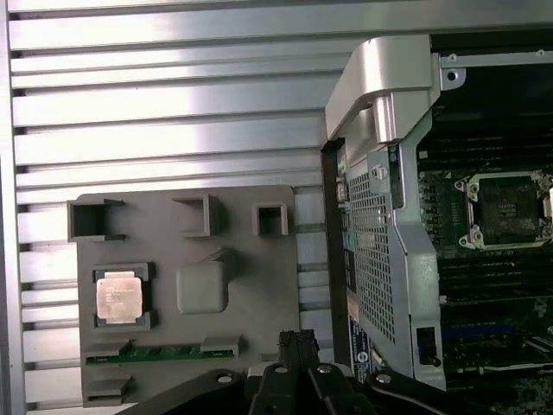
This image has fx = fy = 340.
What's the camera depth reading for pixel (103, 141)?
[a] 0.622 metres
[b] 0.348 metres
[c] 1.111 metres
=> [b] 0.348 metres
What's the camera depth reading for the narrow point at (298, 338)?
[a] 0.152 metres
[b] 0.019 metres
[c] 0.038 metres
[d] 0.076 metres
=> [a] 0.152 metres
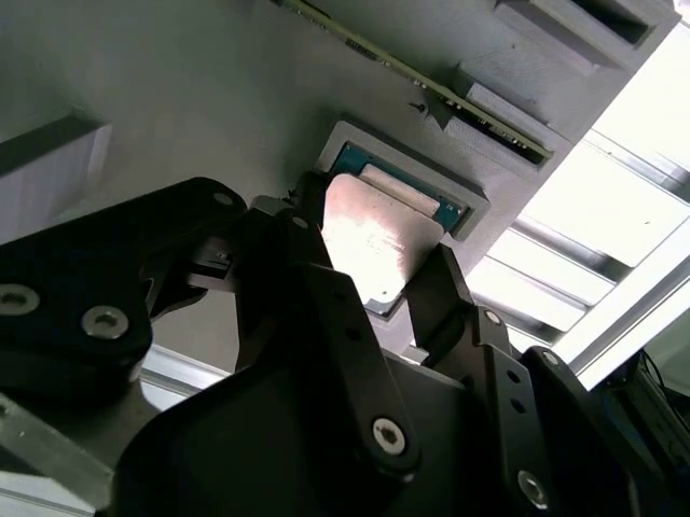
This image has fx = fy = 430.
What's the camera depth reading for the cpu at (384, 231)?
[a] 0.283 metres
[b] 0.076 metres
[c] 0.147 metres
=> [c] 0.147 metres
What's the camera depth reading for pixel (176, 206)?
[a] 0.099 metres
[b] 0.468 metres
[c] 0.215 metres
=> [a] 0.099 metres
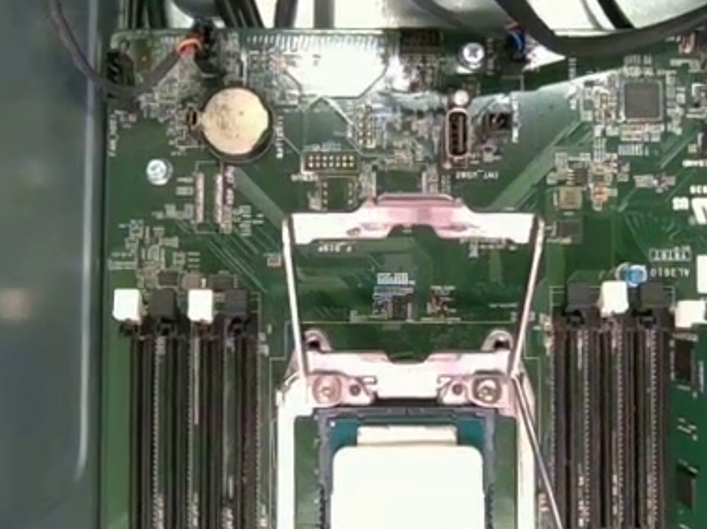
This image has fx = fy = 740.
What's the camera depth reading for the thin lever at (552, 507)?
[a] 0.347 metres
[b] 0.083 metres
[c] 0.134 metres
[d] 0.216 metres
=> [d] 0.216 metres
What's the camera depth reading for the cpu at (406, 507)?
[a] 0.211 metres
[b] 0.138 metres
=> [a] 0.211 metres
